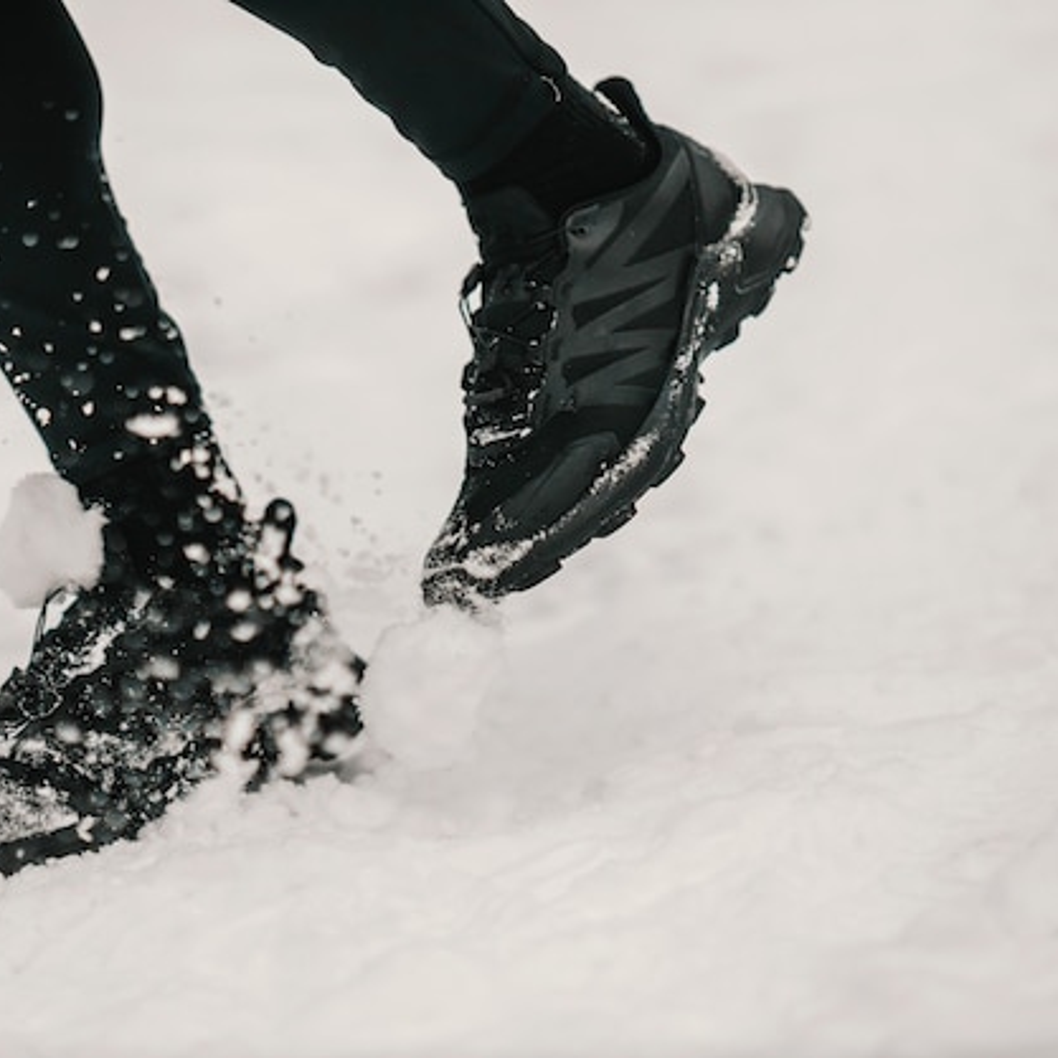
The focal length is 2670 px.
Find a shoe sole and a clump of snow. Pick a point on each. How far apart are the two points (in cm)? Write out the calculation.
Shoe sole: at (681, 399), depth ≈ 134.9 cm
Clump of snow: at (430, 688), depth ≈ 135.2 cm
Difference across the image ≈ 19.3 cm
Depth difference = 135.2 − 134.9 = 0.3 cm
Total distance = √(difference across the image² + depth difference²) = √(19.3² + 0.3²) = 19.3 cm
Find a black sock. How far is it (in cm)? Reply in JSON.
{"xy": [572, 156], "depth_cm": 132.4}
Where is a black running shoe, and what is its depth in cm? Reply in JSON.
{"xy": [597, 353], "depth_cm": 134.0}
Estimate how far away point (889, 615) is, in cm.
154.5
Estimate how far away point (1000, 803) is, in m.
1.214
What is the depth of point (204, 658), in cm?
139.0
